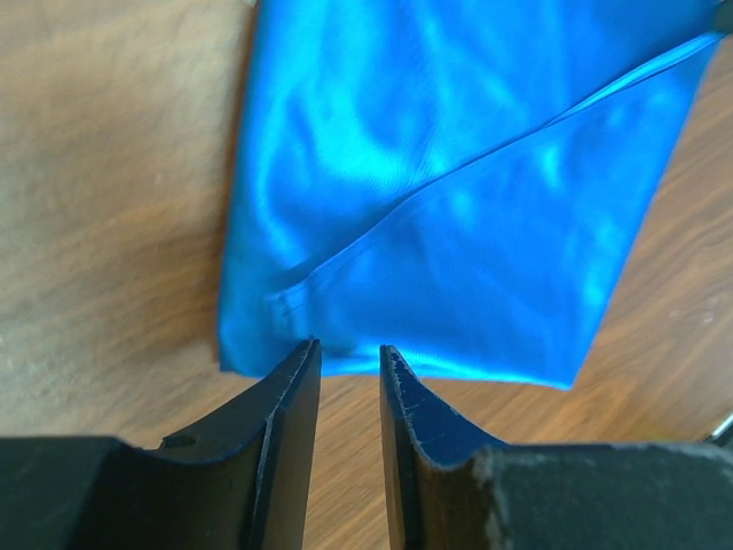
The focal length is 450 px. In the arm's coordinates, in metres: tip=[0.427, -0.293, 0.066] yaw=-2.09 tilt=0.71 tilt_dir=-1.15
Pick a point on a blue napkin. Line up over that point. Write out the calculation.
Blue napkin: at (451, 163)
Spot straight below the gripper: (311, 316)
Error right in the picture ≈ 0.072 m
Error up in the picture ≈ 0.058 m
Picture right, in the arm's axes = (cos(yaw), sin(yaw)) = (cos(-2.09), sin(-2.09)) = (-0.496, -0.868)
Picture up, in the arm's axes = (-sin(yaw), cos(yaw)) = (0.868, -0.496)
Move = error right × picture right + error up × picture up = 0.072 × (-0.496, -0.868) + 0.058 × (0.868, -0.496) = (0.015, -0.091) m
New position = tip + move = (0.427, -0.293) + (0.015, -0.091) = (0.442, -0.384) m
Length of the move = √(0.015² + (-0.091)²) = 0.092 m
Already lined up (within 0.02 m)? 0.092 ≥ 0.02, so no
